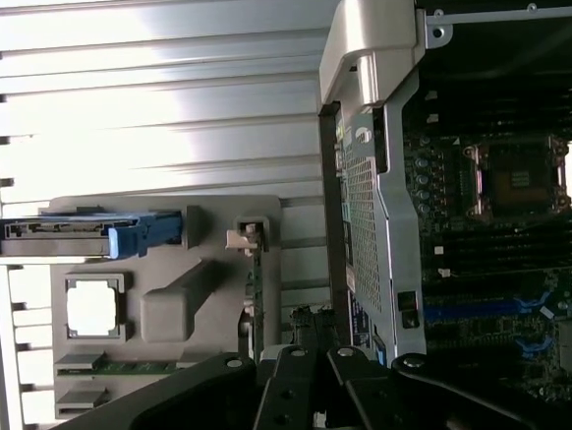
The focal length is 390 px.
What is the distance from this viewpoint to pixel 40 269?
374 millimetres

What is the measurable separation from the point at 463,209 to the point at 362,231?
0.135m

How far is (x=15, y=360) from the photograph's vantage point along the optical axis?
379mm

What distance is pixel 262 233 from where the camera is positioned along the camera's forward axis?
0.327 meters

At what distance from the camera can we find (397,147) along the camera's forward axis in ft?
0.710

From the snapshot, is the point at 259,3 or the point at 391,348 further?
the point at 259,3

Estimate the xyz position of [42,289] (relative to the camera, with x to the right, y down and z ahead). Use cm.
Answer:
(-23.5, 7.2, 37.5)

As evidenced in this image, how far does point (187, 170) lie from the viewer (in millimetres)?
371

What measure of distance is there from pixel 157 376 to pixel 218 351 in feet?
0.190

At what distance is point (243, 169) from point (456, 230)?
20.6 cm

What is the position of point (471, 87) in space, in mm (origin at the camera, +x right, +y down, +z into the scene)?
(167, -115, 343)

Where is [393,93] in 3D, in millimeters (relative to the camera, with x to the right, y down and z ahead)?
(60, -68, 214)

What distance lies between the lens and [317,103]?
360mm

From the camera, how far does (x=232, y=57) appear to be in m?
0.365

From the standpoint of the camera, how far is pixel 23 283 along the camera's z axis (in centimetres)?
37.5

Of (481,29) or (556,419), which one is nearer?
(556,419)

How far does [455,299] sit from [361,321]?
0.292 feet

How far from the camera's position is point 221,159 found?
1.214 feet

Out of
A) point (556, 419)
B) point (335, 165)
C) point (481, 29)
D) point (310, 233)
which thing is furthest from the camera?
point (310, 233)

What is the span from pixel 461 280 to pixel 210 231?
0.237 metres

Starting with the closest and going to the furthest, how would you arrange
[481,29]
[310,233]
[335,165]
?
1. [481,29]
2. [335,165]
3. [310,233]

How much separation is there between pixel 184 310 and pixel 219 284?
0.459ft
